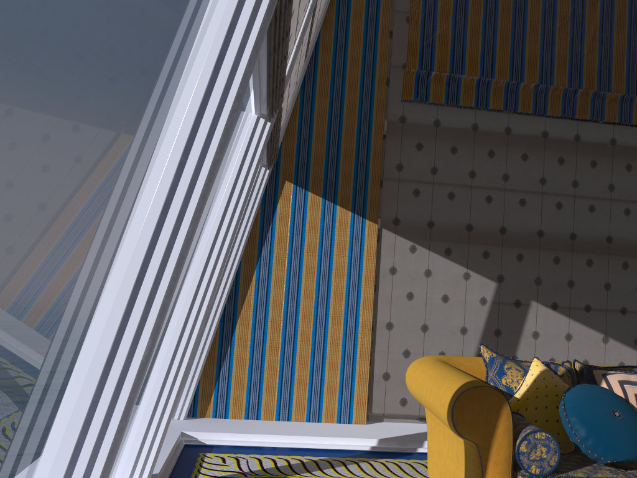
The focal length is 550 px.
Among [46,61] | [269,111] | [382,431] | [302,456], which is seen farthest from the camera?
[46,61]

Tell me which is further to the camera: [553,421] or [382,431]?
[382,431]

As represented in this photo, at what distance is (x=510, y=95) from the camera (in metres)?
4.90

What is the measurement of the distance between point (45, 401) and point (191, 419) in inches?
706

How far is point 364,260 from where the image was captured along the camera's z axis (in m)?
4.71

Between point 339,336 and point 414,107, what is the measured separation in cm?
210

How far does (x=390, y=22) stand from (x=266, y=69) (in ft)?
9.57

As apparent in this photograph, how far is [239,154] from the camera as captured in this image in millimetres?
3098

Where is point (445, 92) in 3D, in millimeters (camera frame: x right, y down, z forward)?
(1010, -1335, 4835)

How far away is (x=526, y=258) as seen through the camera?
4908 millimetres

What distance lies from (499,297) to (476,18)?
8.05 ft

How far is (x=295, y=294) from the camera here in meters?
4.62

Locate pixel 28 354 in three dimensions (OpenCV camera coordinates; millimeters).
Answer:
(-10806, 3918, 19742)

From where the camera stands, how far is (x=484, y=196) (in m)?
4.90

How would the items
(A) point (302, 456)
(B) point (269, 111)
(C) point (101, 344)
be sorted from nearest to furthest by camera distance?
1. (C) point (101, 344)
2. (B) point (269, 111)
3. (A) point (302, 456)

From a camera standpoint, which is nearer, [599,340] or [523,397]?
[523,397]

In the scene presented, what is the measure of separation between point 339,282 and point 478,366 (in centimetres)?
155

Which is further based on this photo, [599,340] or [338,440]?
[599,340]

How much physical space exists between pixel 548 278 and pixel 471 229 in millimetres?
825

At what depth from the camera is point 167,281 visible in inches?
62.0

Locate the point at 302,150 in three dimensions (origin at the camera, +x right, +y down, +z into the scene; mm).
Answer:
(-237, -799, 4697)

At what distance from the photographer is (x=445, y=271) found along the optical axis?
4817 mm

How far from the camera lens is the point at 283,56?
2390 mm
